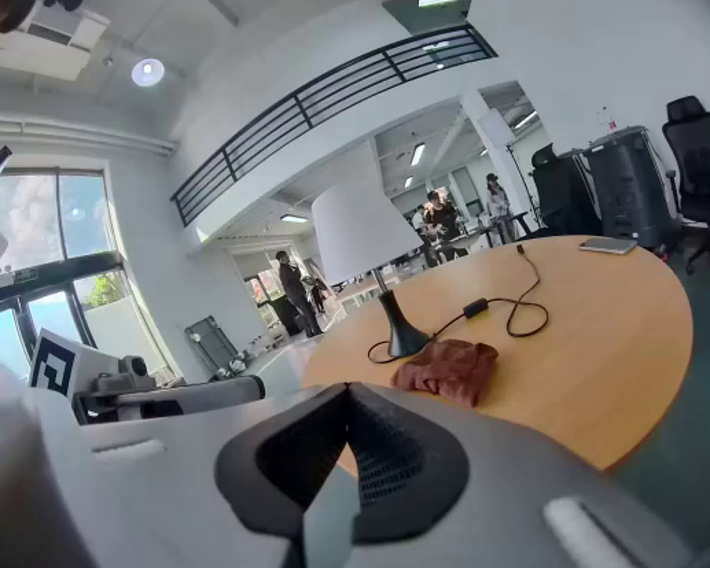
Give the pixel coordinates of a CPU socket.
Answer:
There isn't a CPU socket in this view.
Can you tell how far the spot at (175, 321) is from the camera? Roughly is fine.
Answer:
Maybe 2.7 m.
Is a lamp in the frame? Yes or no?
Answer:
Yes
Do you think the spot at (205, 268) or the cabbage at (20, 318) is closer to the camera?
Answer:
This photo doesn't show any cabbage.
